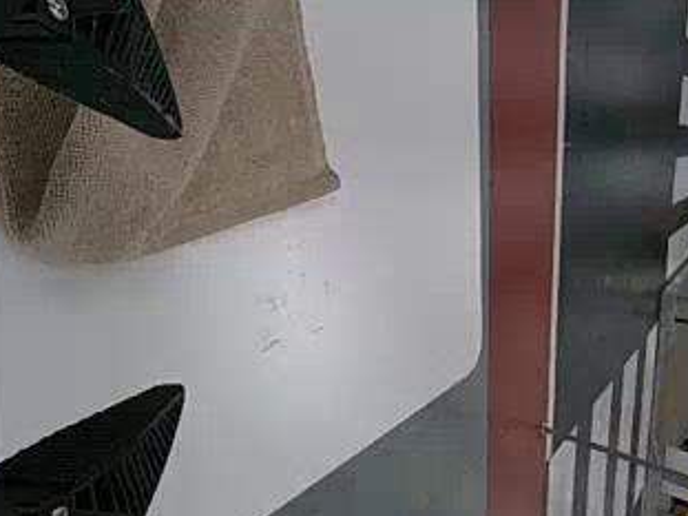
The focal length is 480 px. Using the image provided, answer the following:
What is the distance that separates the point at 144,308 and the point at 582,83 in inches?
131.36

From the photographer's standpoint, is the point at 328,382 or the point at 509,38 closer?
the point at 328,382

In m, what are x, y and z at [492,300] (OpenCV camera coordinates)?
(0.743, 0.211, 2.365)

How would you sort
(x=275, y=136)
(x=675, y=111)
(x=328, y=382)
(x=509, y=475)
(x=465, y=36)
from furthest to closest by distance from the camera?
(x=675, y=111), (x=509, y=475), (x=465, y=36), (x=328, y=382), (x=275, y=136)

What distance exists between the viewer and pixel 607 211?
3630mm

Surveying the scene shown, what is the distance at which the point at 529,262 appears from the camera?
8.764 ft

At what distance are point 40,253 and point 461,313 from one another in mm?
436

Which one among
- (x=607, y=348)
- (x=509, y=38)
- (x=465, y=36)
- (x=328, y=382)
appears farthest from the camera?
(x=607, y=348)

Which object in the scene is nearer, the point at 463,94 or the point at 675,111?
the point at 463,94

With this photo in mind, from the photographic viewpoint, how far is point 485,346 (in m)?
2.38

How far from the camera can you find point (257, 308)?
36.2cm

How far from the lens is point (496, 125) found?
221.6cm

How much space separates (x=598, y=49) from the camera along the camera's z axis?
312.5 cm

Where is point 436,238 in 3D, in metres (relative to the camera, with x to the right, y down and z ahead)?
(0.102, -0.022, 0.520)

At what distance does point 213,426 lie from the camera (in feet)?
1.13

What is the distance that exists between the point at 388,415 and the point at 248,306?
21.2 cm

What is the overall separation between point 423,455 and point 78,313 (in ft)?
6.58

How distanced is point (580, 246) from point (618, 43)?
61.75 inches

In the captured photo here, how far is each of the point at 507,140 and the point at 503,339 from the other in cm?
103.7

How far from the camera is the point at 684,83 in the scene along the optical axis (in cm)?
534.1

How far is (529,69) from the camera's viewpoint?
2.41m

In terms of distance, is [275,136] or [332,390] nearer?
[275,136]

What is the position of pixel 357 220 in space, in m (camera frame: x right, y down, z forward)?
(0.012, -0.034, 0.431)
